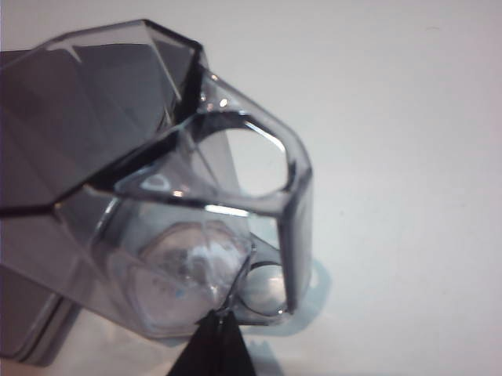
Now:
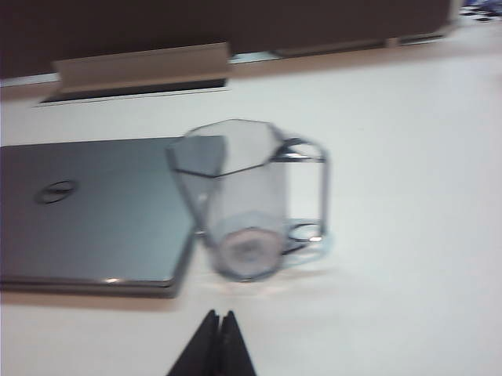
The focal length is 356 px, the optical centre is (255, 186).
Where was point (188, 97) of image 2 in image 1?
out of view
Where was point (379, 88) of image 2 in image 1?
out of view
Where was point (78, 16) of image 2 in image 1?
out of view
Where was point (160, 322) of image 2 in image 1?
out of view
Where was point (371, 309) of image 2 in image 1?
out of view
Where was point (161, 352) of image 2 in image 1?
out of view
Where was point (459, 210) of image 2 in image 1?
out of view
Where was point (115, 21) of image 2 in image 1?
out of view
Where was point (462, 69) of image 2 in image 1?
out of view
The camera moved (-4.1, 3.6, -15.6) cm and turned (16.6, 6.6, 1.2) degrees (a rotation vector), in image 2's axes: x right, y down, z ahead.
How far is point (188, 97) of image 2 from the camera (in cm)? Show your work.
In image 1: out of view, so can't triangulate
Estimated depth ≈ 63.2 cm
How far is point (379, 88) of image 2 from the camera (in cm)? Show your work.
In image 1: out of view, so can't triangulate
Estimated depth ≈ 55.6 cm
